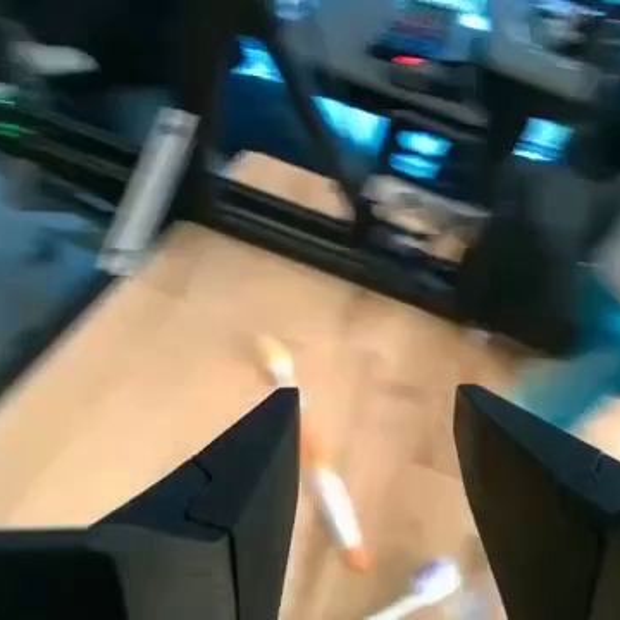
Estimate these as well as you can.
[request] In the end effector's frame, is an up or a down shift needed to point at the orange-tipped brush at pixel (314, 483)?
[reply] down
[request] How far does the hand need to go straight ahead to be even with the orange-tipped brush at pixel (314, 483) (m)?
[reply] 0.212 m
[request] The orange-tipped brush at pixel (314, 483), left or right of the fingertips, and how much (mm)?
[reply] left 24 mm
